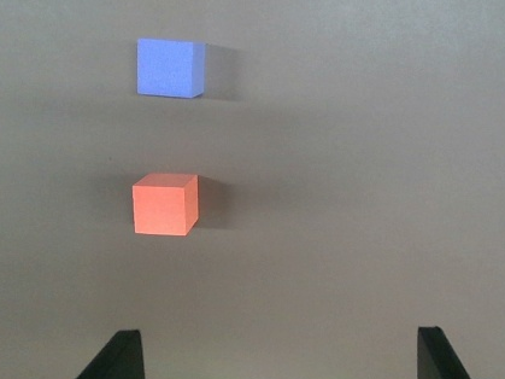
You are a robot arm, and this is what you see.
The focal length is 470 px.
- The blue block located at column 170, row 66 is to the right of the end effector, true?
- nope
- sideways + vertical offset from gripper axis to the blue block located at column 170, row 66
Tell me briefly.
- It's 13.8cm left and 12.6cm up in the gripper's frame.
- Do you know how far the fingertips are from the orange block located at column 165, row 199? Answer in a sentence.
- Measured from the fingertips, the orange block located at column 165, row 199 is 41.0cm away.
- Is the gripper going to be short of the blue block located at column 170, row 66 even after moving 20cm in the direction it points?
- yep
